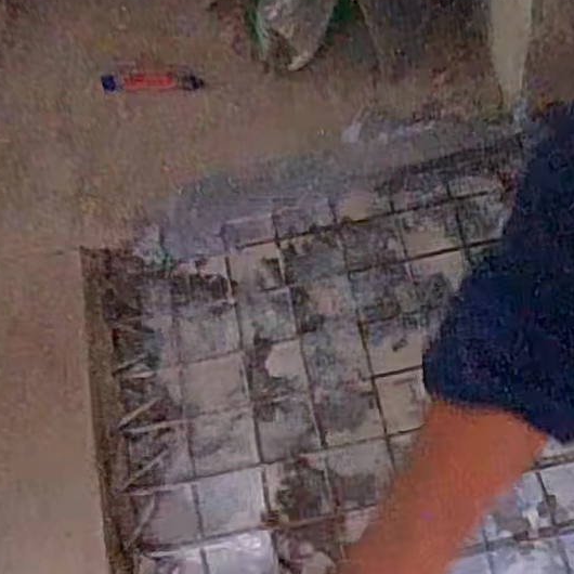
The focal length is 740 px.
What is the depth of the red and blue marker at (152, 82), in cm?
74.4
